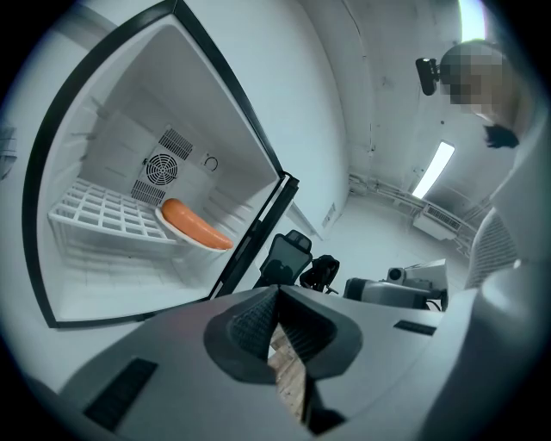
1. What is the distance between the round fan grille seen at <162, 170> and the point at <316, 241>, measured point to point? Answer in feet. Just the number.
9.0
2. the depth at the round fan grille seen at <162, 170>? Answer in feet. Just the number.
0.8
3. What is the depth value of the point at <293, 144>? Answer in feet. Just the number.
3.7
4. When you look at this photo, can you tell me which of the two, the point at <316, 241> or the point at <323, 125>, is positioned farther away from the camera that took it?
point at <316, 241>
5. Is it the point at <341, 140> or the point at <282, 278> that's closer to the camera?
point at <282, 278>
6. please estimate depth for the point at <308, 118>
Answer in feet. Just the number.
3.6
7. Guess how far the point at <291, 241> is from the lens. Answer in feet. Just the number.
4.7
